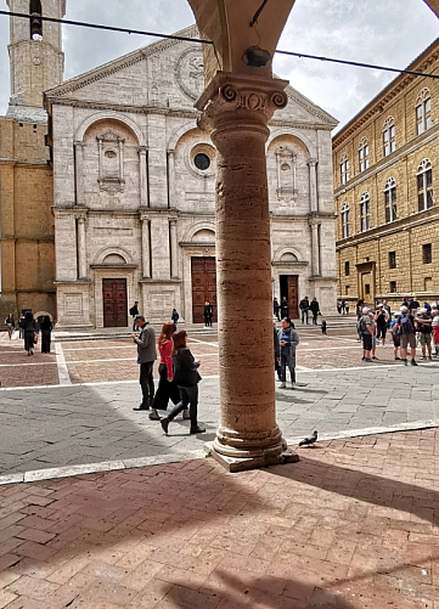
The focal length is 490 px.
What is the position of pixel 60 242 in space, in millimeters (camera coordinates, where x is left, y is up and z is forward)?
(8272, 3319, 25293)

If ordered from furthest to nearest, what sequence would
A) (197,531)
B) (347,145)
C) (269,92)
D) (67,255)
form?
(347,145), (67,255), (269,92), (197,531)

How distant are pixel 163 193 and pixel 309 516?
24.2 m

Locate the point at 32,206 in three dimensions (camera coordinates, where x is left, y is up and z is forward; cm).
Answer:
(1183, 631, 3042)

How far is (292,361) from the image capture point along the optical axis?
1034 cm

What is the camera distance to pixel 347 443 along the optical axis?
5995mm

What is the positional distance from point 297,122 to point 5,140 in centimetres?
1860

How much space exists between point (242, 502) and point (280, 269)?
24434 mm

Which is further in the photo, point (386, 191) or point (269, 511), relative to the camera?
point (386, 191)

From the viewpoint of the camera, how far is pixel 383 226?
97.6 ft

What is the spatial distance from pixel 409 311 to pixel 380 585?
36.4 feet

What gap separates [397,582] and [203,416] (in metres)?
4.70

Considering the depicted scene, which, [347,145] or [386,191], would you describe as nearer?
[386,191]

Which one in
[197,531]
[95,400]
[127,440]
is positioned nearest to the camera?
[197,531]

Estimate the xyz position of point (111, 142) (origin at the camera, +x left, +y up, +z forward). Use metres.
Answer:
(6.01, 9.00, 26.11)

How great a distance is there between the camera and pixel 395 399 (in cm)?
851

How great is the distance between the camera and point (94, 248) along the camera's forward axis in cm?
2595

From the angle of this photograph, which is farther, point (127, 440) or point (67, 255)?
point (67, 255)

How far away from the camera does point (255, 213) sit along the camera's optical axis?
5.08 meters

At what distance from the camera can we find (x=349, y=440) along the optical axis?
20.0 ft

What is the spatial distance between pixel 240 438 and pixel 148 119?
24596mm

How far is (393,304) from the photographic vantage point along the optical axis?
28589 mm

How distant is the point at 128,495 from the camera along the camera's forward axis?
460cm
